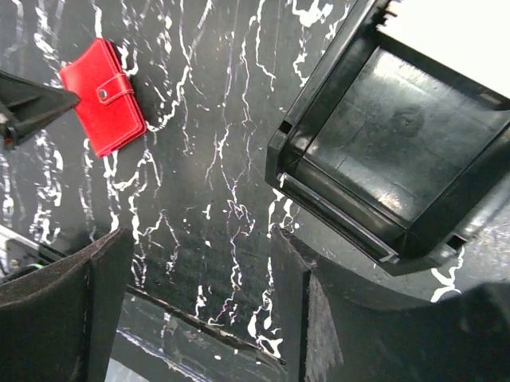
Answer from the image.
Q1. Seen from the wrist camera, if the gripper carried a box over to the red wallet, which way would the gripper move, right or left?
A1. Left

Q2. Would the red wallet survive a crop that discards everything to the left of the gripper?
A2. No

